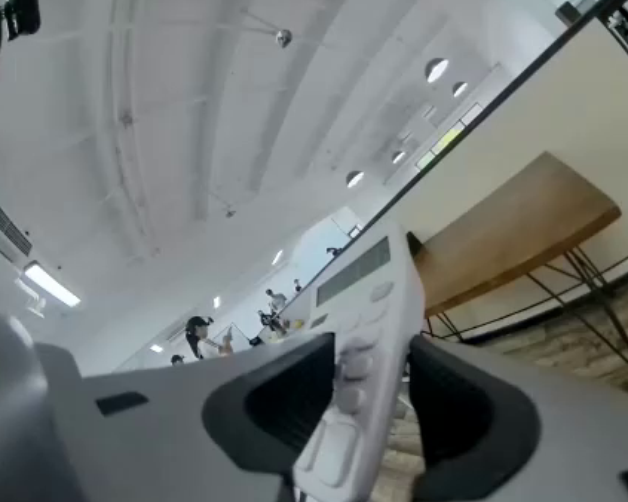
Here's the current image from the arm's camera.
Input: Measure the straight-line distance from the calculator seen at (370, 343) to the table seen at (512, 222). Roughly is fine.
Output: About 0.56 metres apart.
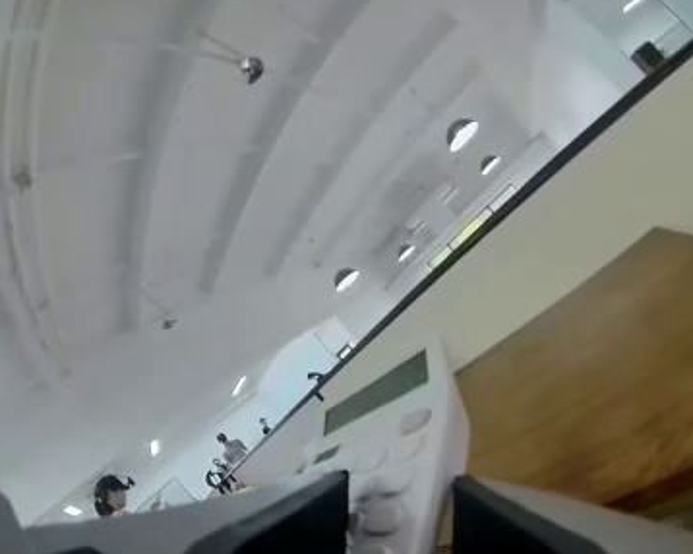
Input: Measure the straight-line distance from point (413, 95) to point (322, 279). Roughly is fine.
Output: About 3.97 metres apart.
